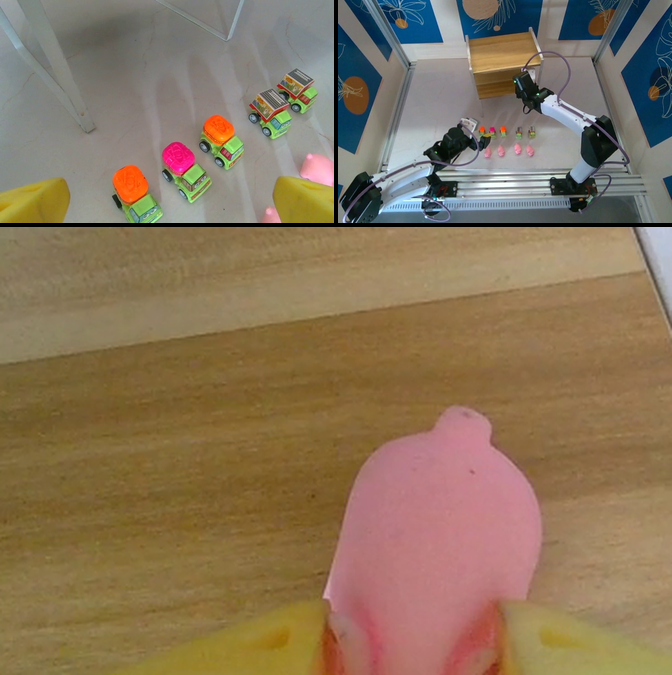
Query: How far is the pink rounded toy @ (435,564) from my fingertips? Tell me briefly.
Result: About 1.3 centimeters from the pink rounded toy @ (435,564).
